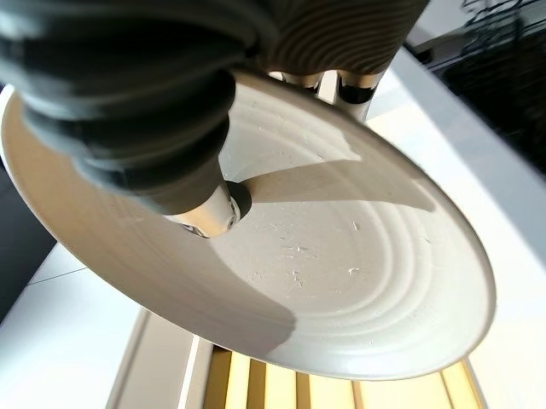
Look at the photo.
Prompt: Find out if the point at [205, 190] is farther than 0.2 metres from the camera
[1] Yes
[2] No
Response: 2

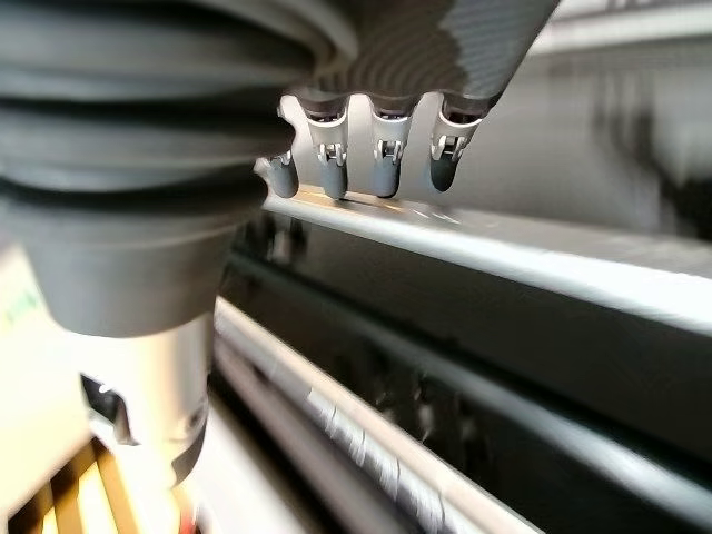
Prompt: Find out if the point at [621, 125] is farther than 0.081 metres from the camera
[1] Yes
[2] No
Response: 1

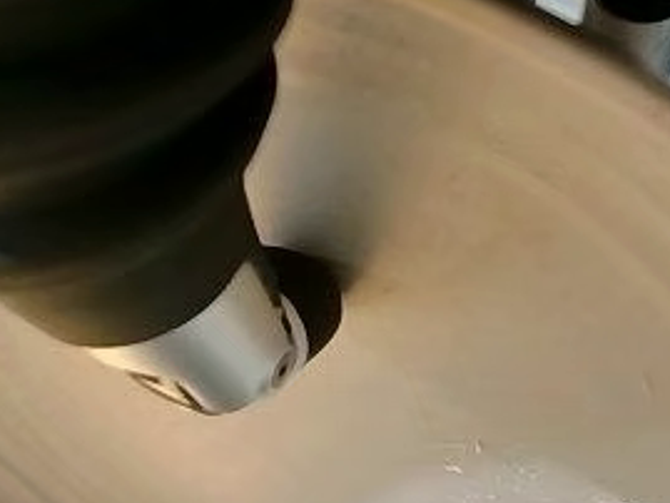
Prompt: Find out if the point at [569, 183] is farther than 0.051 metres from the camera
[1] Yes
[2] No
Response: 1

